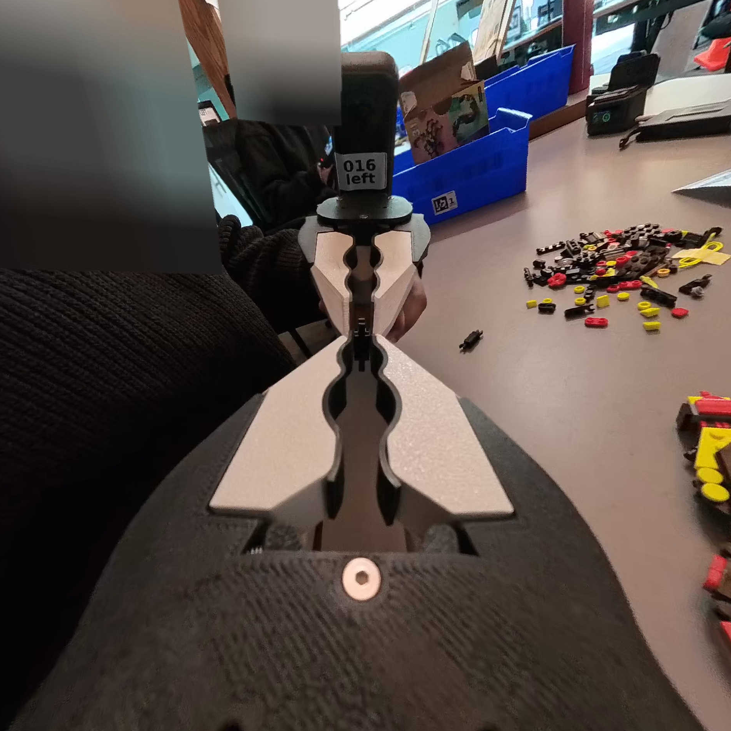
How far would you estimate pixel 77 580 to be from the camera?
15.5 centimetres

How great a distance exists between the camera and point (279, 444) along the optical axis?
78mm

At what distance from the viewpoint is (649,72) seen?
1.712 feet

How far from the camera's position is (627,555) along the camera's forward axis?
0.153m

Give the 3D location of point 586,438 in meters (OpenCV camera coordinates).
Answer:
(0.141, 0.046, 0.201)

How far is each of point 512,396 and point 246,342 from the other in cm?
22.5

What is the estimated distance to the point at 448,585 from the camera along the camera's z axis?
4.9 centimetres

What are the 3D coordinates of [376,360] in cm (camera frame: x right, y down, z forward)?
(0.4, -0.2, 12.6)

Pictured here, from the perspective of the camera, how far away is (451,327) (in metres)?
0.335

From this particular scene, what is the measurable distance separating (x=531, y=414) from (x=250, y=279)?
1.082ft

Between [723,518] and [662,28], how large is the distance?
3578 mm

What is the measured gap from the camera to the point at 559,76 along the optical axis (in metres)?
0.693

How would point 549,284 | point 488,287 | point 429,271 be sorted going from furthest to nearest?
point 429,271 → point 488,287 → point 549,284

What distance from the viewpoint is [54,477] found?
0.144 meters

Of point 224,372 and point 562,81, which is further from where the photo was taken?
point 562,81

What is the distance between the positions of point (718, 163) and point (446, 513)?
0.570m

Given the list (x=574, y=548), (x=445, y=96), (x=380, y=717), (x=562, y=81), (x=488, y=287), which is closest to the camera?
(x=380, y=717)

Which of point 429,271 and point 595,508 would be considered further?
point 429,271

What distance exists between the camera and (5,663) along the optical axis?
0.444 ft

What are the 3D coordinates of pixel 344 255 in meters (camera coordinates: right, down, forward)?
(-0.013, -0.069, 0.196)

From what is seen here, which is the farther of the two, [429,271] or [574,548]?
[429,271]

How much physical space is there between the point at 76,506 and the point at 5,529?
2.4 cm

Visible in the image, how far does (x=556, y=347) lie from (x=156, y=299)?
0.310 m
